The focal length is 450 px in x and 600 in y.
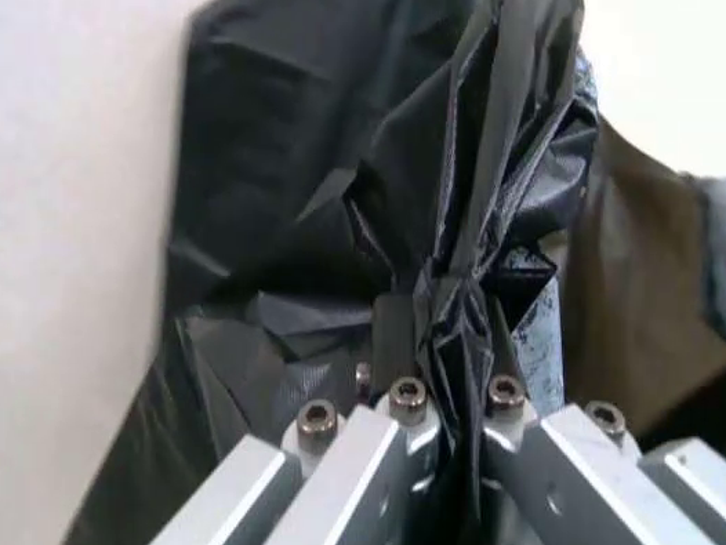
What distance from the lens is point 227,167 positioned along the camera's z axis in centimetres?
30.4

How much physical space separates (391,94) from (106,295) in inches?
9.04

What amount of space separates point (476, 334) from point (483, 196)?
26 mm

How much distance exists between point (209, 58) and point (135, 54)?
0.044 m

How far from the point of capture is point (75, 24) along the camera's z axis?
0.910 ft

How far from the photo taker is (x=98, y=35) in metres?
0.282

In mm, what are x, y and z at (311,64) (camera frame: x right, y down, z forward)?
(-33, -100, 292)

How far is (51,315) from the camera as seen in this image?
0.325 m

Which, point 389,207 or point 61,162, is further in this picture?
point 61,162

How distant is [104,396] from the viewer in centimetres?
35.4

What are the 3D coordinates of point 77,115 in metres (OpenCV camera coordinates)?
(-0.179, -0.074, 0.292)

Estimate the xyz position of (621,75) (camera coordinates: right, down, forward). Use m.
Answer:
(0.232, -0.133, 0.390)

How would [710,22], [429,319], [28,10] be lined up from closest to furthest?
1. [429,319]
2. [28,10]
3. [710,22]

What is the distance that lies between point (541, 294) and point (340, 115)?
0.673ft

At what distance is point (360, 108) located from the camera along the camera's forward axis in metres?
0.301

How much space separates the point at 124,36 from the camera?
286 mm

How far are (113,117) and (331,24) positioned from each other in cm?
14.8

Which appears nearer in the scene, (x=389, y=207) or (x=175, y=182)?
(x=389, y=207)

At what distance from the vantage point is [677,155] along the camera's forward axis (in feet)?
1.441

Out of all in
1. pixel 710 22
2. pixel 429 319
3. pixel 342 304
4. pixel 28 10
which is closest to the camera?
pixel 429 319

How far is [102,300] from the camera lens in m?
0.332

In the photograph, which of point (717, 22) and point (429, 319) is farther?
point (717, 22)

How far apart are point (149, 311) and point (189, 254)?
0.059 metres
